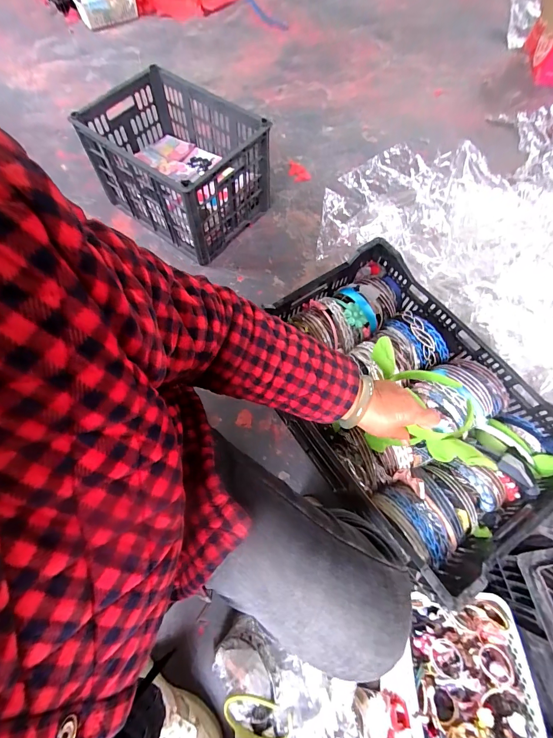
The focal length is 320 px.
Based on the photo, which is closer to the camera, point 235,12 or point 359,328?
point 359,328

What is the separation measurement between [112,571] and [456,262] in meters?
0.800

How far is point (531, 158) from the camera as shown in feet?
3.886

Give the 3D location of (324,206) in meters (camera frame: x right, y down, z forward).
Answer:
(0.153, -0.538, 1.099)

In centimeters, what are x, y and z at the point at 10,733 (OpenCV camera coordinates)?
(-12.3, 16.9, 13.8)

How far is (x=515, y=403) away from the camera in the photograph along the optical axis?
698mm

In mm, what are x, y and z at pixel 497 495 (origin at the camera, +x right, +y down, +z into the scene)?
(387, 225, 605)

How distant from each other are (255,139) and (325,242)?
0.355m

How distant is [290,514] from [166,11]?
2.547 meters

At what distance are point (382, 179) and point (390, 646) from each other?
1311 millimetres

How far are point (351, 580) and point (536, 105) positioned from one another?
1849 mm

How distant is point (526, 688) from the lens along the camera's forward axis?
59.1 cm

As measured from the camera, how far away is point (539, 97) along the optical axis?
1.374 meters

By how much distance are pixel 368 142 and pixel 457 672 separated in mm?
1552

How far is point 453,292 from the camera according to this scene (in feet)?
3.163

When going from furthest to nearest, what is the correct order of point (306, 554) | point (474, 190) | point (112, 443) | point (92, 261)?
1. point (474, 190)
2. point (306, 554)
3. point (112, 443)
4. point (92, 261)

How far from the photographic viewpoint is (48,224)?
0.132 metres

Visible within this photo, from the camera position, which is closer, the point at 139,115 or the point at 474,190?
the point at 474,190

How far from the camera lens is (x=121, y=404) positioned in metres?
0.170

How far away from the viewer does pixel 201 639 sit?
64.3 cm

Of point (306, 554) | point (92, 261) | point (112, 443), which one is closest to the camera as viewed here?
point (92, 261)

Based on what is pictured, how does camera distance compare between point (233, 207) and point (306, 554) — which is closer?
point (306, 554)

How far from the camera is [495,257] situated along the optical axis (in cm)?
88.7
